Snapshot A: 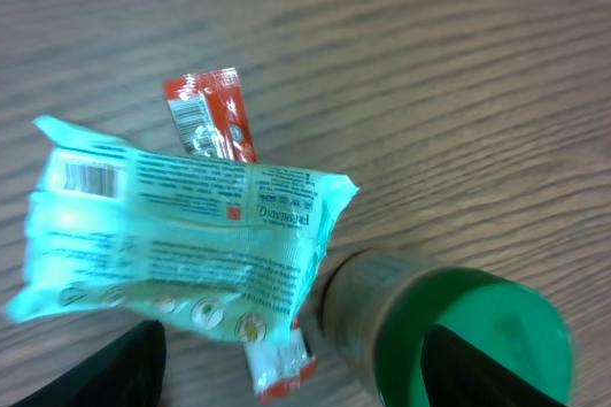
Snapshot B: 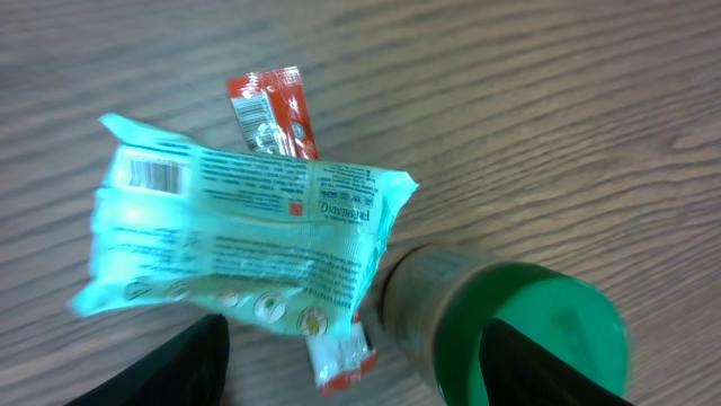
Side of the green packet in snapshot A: left.
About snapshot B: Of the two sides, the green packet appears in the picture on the left.
